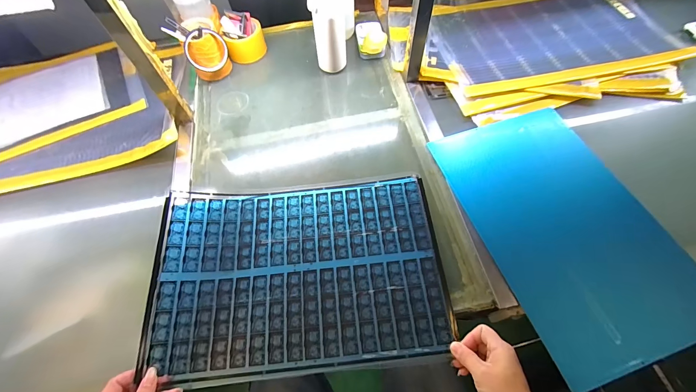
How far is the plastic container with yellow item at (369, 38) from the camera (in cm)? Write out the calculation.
Endpoints: (371, 21), (371, 59)
Physical size ≈ 9.3 cm
Size in pixels = 59 - 21 = 38 px
Focal length ≈ 300 px
Distance from the camera = focal length * physical size / size in pixels = 300 * 9.3 / 38 = 73.4 cm
